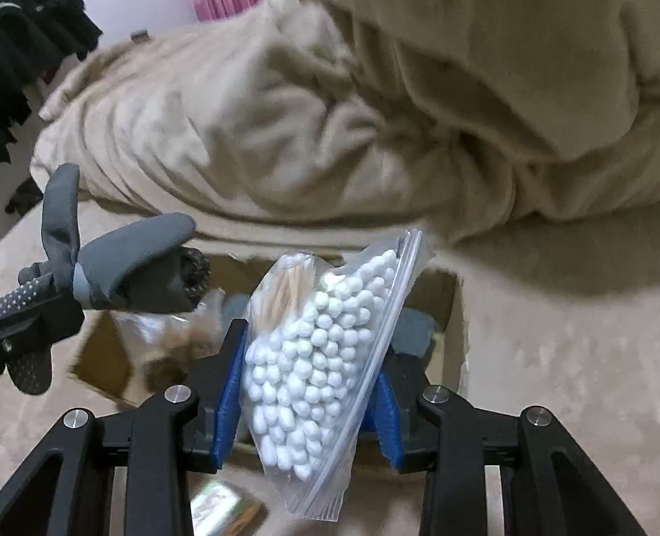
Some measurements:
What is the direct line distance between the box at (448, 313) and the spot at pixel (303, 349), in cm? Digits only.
16.0
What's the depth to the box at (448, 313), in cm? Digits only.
23.3
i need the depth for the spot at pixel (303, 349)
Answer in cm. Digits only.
10.0
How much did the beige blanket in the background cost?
The photo can't show what the blanket cost, so I can't tell.
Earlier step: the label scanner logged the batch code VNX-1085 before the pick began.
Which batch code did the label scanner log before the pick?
The scanner logged batch code VNX-1085.
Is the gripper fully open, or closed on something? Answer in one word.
Closed
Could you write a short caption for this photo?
A gripper with blue pads holds a clear zip bag of cotton swabs above an open cardboard box.
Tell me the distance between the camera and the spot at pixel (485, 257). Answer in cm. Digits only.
29.7
